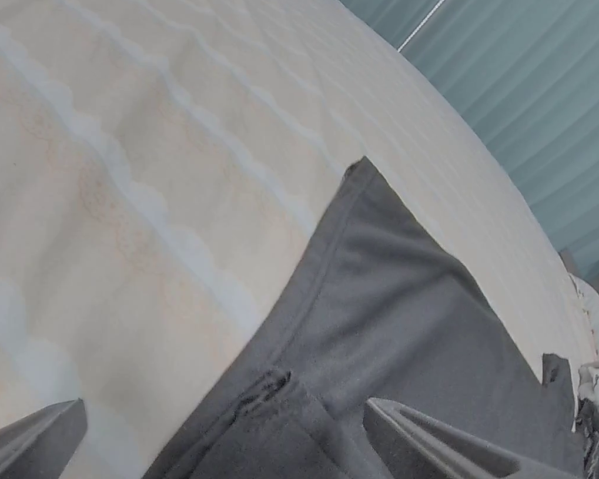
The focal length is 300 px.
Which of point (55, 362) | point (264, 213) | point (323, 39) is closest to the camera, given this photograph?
point (55, 362)

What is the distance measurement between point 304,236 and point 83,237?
11.9cm

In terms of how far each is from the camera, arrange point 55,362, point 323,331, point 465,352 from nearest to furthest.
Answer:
point 55,362, point 323,331, point 465,352

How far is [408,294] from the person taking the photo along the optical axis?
0.687 feet

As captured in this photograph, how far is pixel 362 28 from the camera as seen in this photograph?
0.91 meters

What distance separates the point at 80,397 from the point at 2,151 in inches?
4.32

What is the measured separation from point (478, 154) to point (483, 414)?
0.78 metres

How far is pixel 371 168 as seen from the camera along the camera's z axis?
257 mm

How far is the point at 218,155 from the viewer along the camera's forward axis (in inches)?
6.74

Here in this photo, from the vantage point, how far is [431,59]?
130.2cm

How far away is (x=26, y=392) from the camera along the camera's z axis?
63 mm

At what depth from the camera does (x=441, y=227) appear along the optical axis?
32.8cm

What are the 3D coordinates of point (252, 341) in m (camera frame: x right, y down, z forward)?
(-0.019, 0.044, 0.127)

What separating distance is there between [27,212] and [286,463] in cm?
14.5

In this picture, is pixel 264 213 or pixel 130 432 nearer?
pixel 130 432

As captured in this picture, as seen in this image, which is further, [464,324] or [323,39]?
[323,39]

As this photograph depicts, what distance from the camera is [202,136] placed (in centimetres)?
17.1

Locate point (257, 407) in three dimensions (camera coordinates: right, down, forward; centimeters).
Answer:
(-1.4, 6.6, 11.0)

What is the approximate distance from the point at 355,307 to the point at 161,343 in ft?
0.35

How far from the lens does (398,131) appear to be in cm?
40.9

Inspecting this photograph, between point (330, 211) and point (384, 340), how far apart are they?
87 mm

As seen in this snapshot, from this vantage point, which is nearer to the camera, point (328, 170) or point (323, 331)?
point (323, 331)

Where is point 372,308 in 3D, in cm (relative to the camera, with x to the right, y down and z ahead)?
(4.4, 4.0, 17.9)
